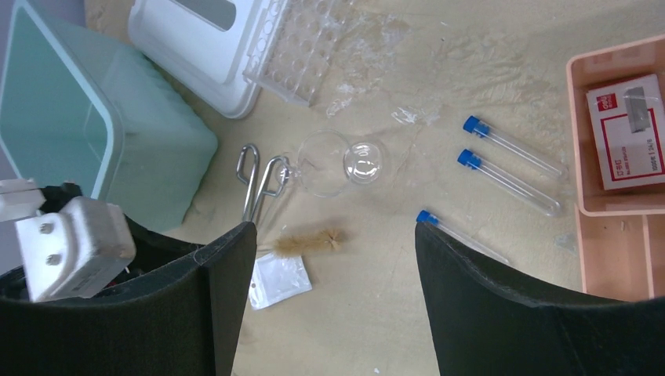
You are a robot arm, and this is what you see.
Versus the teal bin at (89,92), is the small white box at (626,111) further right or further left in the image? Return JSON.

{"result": "right"}

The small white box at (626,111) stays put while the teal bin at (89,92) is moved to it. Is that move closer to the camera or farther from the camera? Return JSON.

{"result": "closer"}

